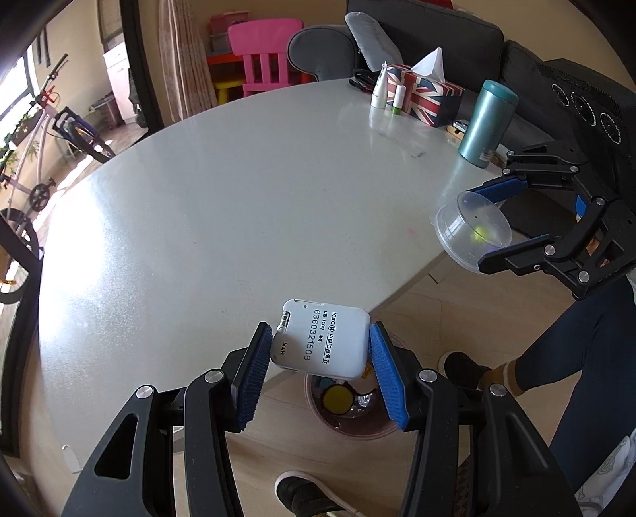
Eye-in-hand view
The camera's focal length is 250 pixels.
**Question:** What's the distance from my viewpoint to the spot at x=257, y=436? Answer in a sentence.
**Answer:** Measured from the camera, the spot at x=257, y=436 is 0.492 meters away.

**Question:** If you measured from the camera, would the spot at x=517, y=204 or the spot at x=302, y=469 be closer? Answer in a sentence.
**Answer:** Of the spot at x=517, y=204 and the spot at x=302, y=469, the one in front from the camera's view is the spot at x=302, y=469.

**Question:** What's the distance from my viewpoint to the spot at x=485, y=307? Answer in a sentence.
**Answer:** From the look of it, the spot at x=485, y=307 is 0.697 meters from the camera.

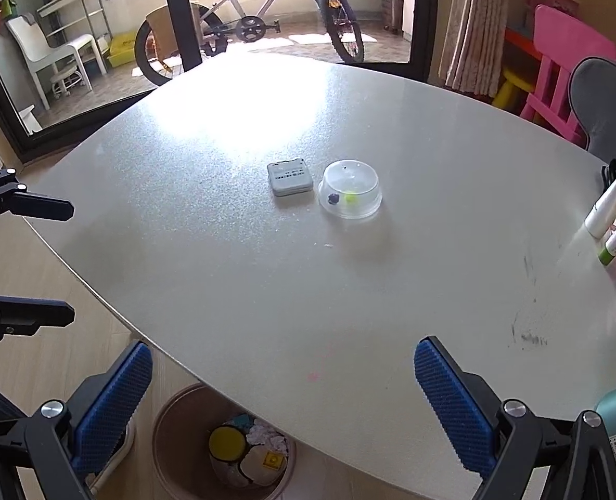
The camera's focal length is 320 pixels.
**Question:** What's the distance from my viewpoint to the spot at x=414, y=130? Answer in a sentence.
**Answer:** Measured from the camera, the spot at x=414, y=130 is 0.374 meters away.

**Question:** If you measured from the camera, would the spot at x=307, y=228 or the spot at x=428, y=162 be closer? Answer in a sentence.
**Answer:** Of the spot at x=307, y=228 and the spot at x=428, y=162, the one in front from the camera's view is the spot at x=307, y=228.

**Question:** What's the distance from my viewpoint to the spot at x=350, y=123? Answer in a sentence.
**Answer:** From the look of it, the spot at x=350, y=123 is 0.382 meters from the camera.

